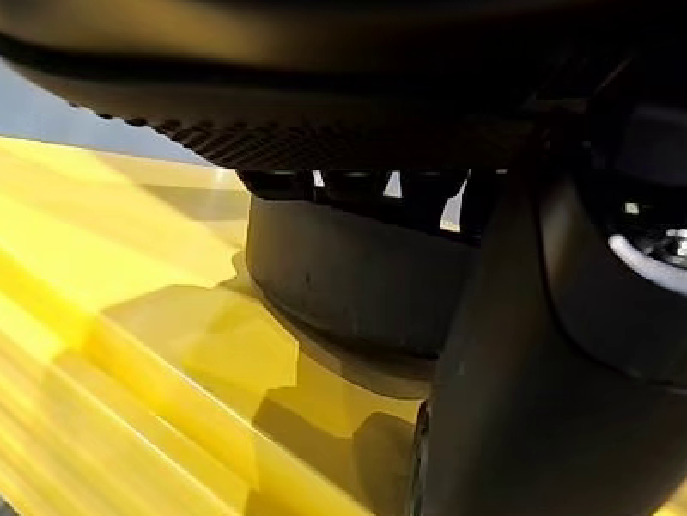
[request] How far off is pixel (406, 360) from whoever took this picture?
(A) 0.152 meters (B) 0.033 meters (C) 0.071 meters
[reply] A
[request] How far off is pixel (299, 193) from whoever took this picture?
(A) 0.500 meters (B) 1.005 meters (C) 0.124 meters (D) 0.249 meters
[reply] C
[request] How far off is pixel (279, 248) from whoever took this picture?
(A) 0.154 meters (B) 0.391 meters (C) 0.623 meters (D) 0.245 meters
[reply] A
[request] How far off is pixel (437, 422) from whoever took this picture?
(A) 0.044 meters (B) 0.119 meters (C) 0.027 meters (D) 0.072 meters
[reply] D
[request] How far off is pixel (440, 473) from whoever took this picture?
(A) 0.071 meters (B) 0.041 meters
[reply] A
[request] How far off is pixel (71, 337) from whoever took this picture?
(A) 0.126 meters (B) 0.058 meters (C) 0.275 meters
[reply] A
